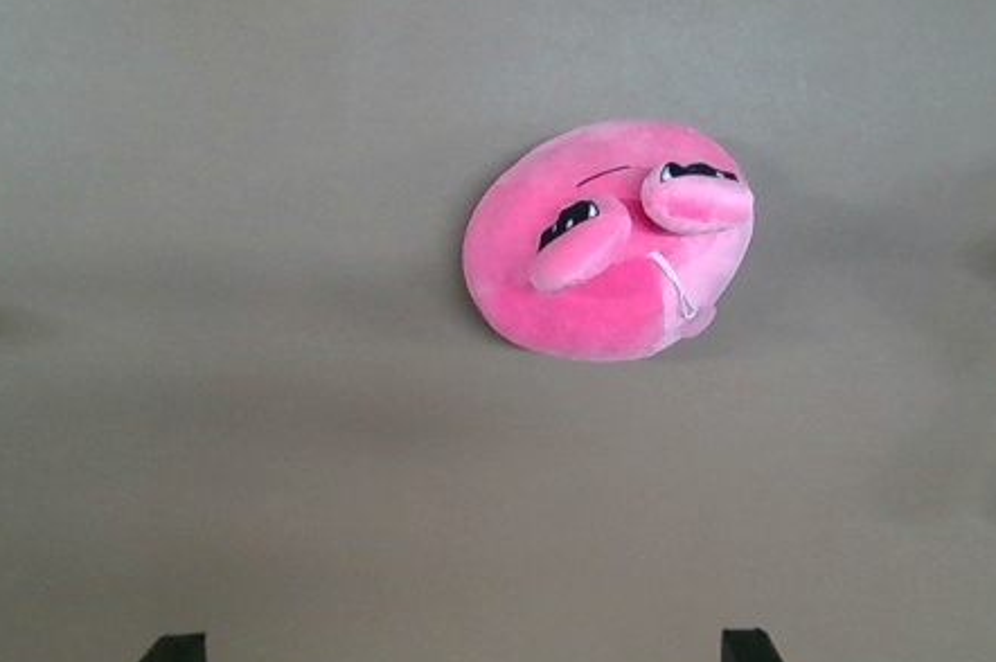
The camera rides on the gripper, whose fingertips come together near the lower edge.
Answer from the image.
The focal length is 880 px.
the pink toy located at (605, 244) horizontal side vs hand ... right
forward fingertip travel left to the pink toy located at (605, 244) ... 29.7 centimeters
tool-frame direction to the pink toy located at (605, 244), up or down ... up
